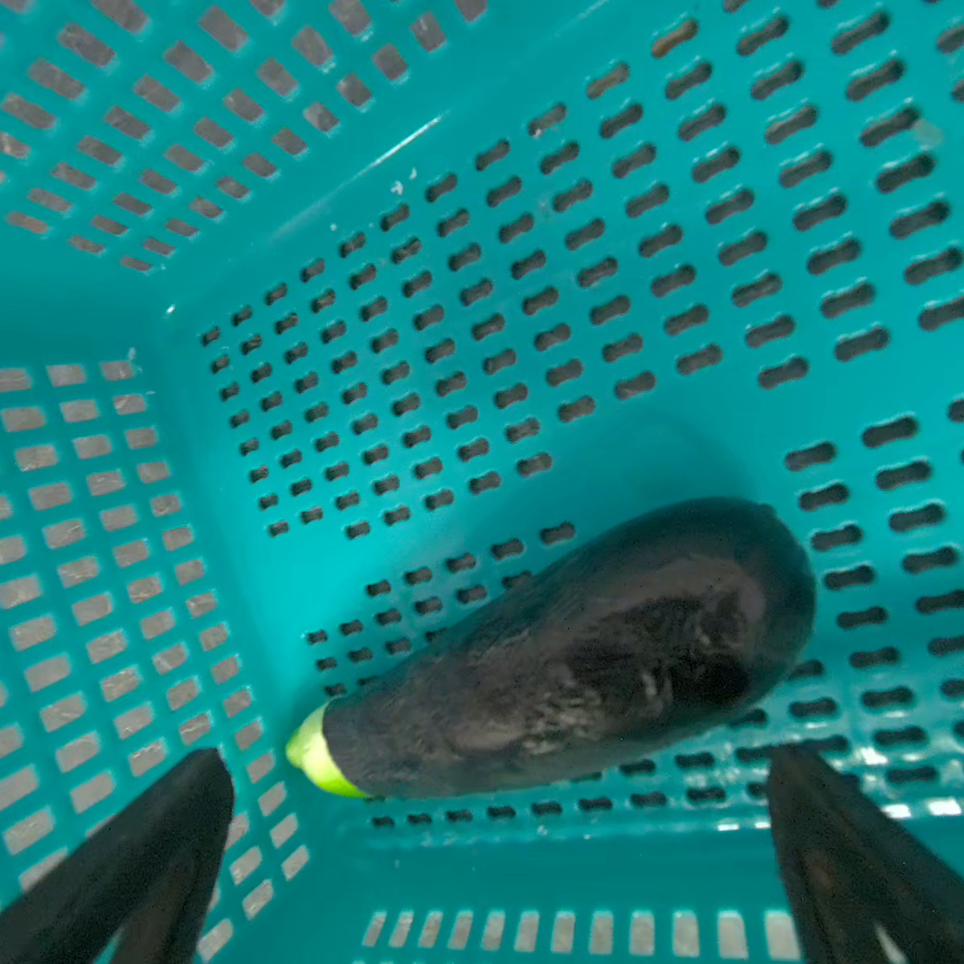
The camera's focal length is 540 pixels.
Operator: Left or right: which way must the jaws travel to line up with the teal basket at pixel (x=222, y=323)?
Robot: Left.
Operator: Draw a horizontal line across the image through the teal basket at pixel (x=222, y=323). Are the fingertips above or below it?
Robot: Below.
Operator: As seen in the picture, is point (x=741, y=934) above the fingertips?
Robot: No.
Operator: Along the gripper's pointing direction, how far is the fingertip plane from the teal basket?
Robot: Roughly 11.4 cm.
